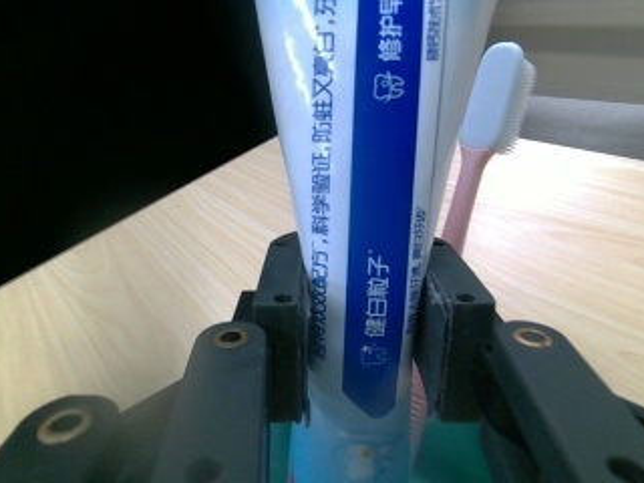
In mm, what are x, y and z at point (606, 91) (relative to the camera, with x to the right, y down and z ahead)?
(775, -408, 1184)

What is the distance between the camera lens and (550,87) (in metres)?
1.30

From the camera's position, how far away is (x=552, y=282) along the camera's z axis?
0.832ft

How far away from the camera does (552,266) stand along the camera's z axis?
26.4 centimetres

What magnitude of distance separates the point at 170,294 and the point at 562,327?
0.26m

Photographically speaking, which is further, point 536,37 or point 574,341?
point 536,37

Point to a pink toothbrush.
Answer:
[488, 129]

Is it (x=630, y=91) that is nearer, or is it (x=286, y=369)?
(x=286, y=369)

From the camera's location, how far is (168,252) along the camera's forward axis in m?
0.38

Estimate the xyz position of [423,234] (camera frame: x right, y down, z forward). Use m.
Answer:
(0.019, -0.001, 0.080)

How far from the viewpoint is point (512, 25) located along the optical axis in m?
1.28

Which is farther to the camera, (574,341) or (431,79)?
(574,341)

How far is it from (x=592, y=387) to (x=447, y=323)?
23mm

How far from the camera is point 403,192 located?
7.6 centimetres

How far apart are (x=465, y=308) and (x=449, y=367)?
0.01 metres

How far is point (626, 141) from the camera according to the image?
1.38 metres

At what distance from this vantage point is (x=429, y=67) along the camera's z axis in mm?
70

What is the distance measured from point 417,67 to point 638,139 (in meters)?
1.65
